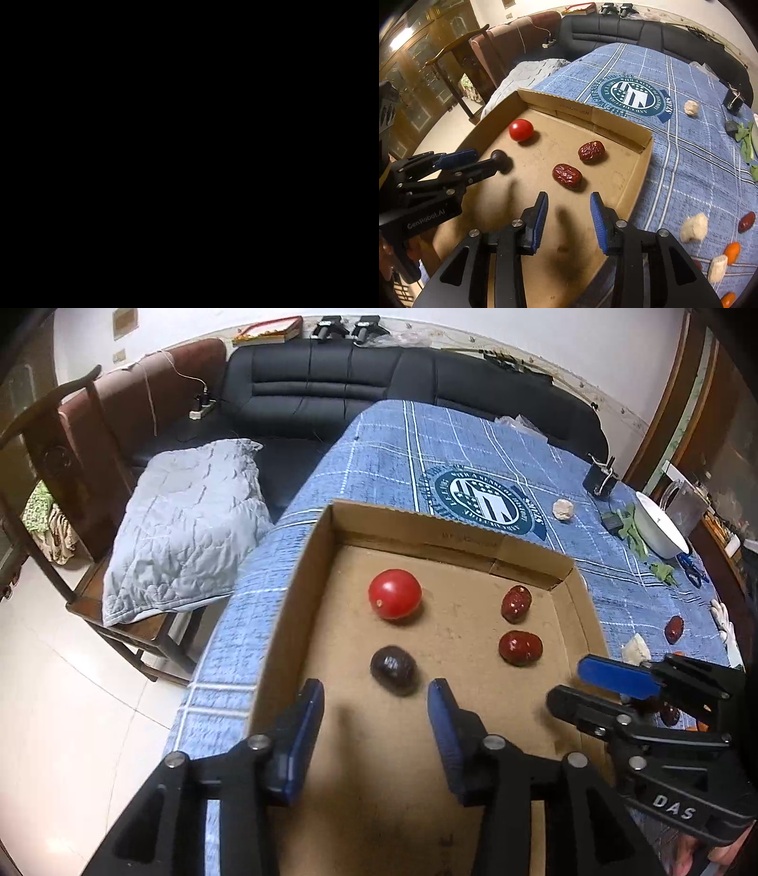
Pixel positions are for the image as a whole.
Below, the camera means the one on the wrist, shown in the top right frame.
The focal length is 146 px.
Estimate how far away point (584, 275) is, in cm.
10.2
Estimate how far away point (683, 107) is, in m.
0.190
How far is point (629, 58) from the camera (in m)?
0.299
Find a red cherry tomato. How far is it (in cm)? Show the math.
Pixel: (521, 130)
Edge pixels: (510, 137), (531, 123)
Size in the image = √((531 - 510)² + (137 - 123)²) = 25 px
Real size ≈ 3.1 cm
Depth = focal length · real size / size in the image = 146 · 3.1 / 25 = 18.1 cm
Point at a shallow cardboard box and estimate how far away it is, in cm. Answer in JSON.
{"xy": [616, 123], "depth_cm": 14.8}
